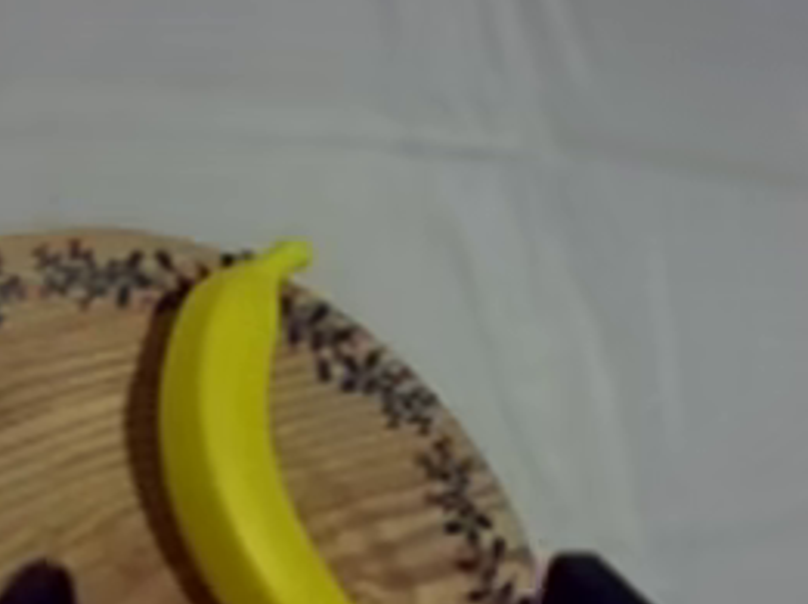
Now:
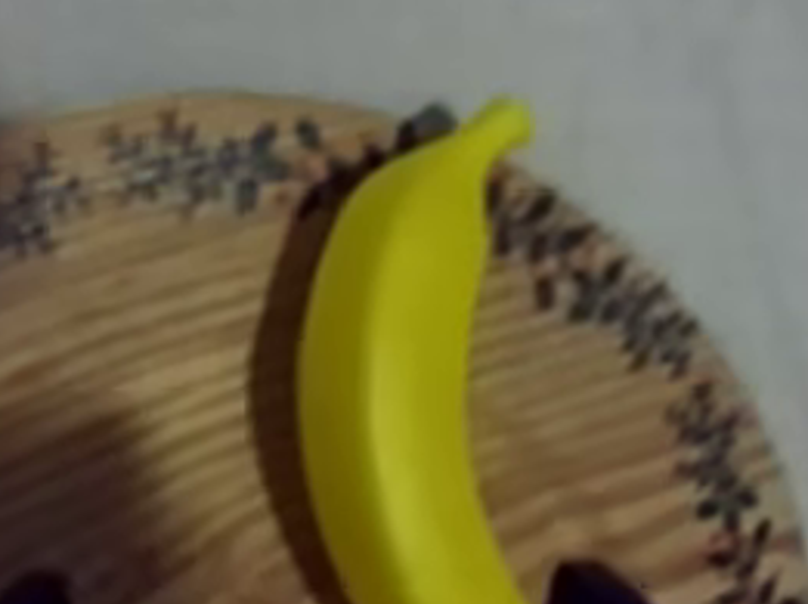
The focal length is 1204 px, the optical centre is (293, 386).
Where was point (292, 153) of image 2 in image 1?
[153, 271]
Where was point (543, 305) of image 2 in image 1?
[323, 378]
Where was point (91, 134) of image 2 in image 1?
[26, 249]
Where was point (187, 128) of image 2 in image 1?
[86, 250]
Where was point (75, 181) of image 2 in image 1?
[15, 278]
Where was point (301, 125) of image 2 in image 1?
[159, 253]
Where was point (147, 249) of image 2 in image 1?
[58, 325]
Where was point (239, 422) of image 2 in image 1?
[119, 447]
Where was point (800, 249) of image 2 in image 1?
[518, 357]
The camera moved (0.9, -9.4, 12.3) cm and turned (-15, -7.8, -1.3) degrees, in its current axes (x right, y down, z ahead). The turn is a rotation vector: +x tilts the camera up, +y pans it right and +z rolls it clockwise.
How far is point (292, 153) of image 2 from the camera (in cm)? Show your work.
Match in image 1: (153, 271)
Lens distortion: small
With the camera's turn undone = (153, 271) rotated by (15, 7.8, 1.3) degrees = (321, -63)
Disparity in y = -63 - 153 = -216 px
Pixels from centre = -63 - 386 = -449 px
Depth = (focal length · move down - pixels from centre · move ahead) / disparity = (1204 · (-9.4) - (-449) · 12.3) / (-216) = (-11317.6 - (-5522.7)) / (-216) = -5794.9 / (-216) = 26.8 cm
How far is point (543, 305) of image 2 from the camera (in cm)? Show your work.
Match in image 1: (323, 378)
Lens distortion: small
With the camera's turn undone = (323, 378) rotated by (15, 7.8, 1.3) degrees = (498, 55)
Disparity in y = 55 - 305 = -250 px
Pixels from centre = 55 - 386 = -331 px
Depth = (focal length · move down - pixels from centre · move ahead) / disparity = (1204 · (-9.4) - (-331) · 12.3) / (-250) = (-11317.6 - (-4071.3)) / (-250) = -7246.3 / (-250) = 29.0 cm
